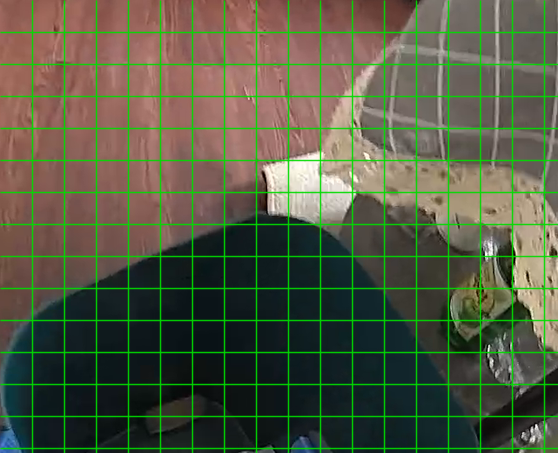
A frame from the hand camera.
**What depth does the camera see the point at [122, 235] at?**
0.627 m

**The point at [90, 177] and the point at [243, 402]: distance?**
0.357 m

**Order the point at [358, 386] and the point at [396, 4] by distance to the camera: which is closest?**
the point at [358, 386]

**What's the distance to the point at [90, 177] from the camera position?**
0.667 m

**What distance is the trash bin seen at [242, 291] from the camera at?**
0.379 m

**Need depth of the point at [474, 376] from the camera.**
0.486 m

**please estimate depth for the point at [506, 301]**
0.423 m

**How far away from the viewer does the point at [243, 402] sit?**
0.502 m

